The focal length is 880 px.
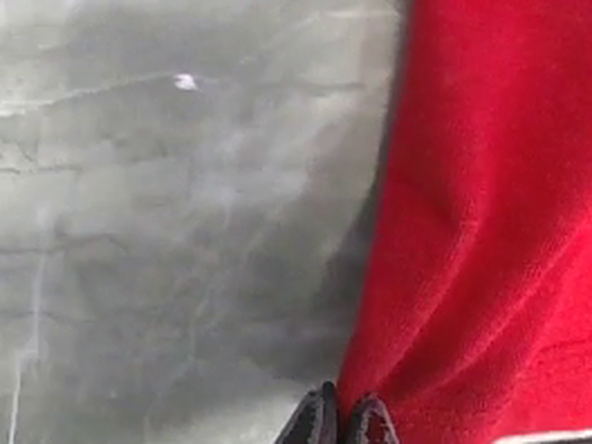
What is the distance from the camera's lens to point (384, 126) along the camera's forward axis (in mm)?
137

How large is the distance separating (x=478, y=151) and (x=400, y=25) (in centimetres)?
2.2

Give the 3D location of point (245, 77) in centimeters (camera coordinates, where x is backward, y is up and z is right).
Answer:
(-12.5, 2.0, -0.7)

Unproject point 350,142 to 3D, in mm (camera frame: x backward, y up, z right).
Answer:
(-137, 12, 9)

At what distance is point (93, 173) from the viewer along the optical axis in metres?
0.125

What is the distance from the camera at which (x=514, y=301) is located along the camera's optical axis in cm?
14.4

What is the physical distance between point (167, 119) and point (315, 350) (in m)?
0.054

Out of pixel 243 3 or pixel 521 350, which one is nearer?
pixel 243 3

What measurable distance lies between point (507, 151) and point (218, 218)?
0.046 meters

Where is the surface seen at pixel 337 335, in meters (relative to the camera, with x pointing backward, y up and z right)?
(-0.157, -0.020, 0.008)

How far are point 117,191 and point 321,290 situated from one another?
0.040 m

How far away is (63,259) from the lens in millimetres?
131

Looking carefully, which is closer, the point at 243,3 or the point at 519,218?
the point at 243,3

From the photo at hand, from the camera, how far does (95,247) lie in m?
0.131

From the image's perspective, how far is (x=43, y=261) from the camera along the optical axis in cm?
13.0

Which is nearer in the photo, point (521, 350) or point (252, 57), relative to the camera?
point (252, 57)

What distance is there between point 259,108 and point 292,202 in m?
0.017

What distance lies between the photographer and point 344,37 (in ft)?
0.417

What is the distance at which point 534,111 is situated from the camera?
136 millimetres

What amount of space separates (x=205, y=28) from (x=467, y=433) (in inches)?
3.35

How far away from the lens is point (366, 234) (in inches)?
5.81
